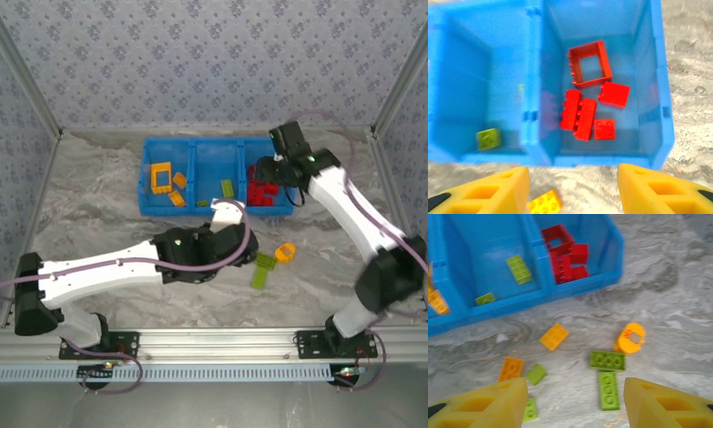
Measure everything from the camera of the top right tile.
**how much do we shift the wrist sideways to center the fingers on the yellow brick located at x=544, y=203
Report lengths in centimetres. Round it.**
Should be 4 centimetres left.

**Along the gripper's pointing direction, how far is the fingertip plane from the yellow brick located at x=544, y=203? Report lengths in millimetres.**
113 millimetres ahead.

